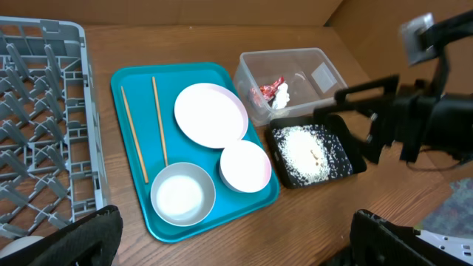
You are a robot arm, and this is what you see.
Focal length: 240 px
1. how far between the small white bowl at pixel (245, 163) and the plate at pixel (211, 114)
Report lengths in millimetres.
Somewhere around 151 millimetres.
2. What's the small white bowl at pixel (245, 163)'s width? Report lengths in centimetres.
About 11.6 centimetres, judging by the image.
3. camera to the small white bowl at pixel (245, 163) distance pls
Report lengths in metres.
About 0.552 metres from the camera.
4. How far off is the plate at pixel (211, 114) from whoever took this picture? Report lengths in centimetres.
Its depth is about 60.0 centimetres.
